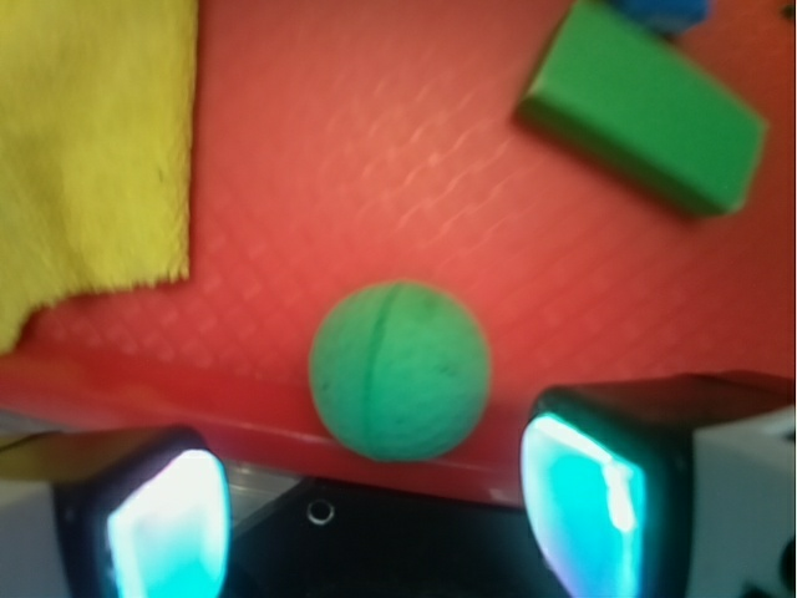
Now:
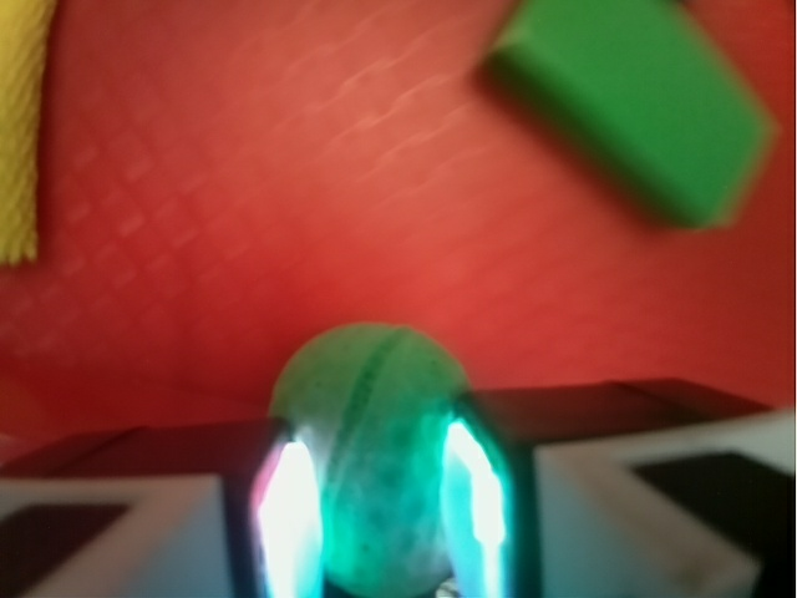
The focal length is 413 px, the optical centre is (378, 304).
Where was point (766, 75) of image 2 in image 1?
[757, 86]
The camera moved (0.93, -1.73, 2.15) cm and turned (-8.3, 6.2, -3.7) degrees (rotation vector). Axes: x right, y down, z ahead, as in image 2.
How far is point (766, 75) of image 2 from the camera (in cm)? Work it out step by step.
In image 1: (757, 86)
Lens distortion: too large to triangulate
Depth by eye ≈ 9.2 cm
